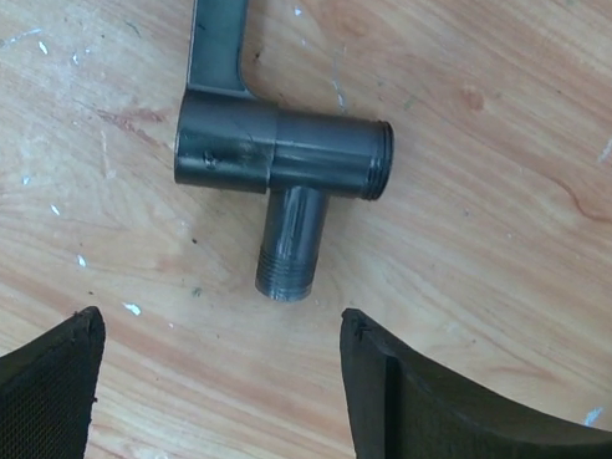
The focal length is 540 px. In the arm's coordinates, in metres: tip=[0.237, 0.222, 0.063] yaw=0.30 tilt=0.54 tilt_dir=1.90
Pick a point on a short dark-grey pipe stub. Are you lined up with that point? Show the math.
Short dark-grey pipe stub: at (255, 148)
Going straight down, the gripper lands at: (231, 260)
Gap right in the picture ≈ 0.009 m
Gap up in the picture ≈ 0.044 m
Picture right, in the arm's axes = (cos(yaw), sin(yaw)) = (cos(0.30), sin(0.30)) = (0.955, 0.296)
Picture up, in the arm's axes = (-sin(yaw), cos(yaw)) = (-0.296, 0.955)
Move = gap right · picture right + gap up · picture up = 0.009 · (0.955, 0.296) + 0.044 · (-0.296, 0.955) = (-0.004, 0.045) m
New position = tip + move = (0.237, 0.222) + (-0.004, 0.045) = (0.233, 0.267) m
Distance to move = √((-0.004)² + 0.045²) = 0.045 m
Lined up (within 0.02 m)? 0.045 ≥ 0.02, so no
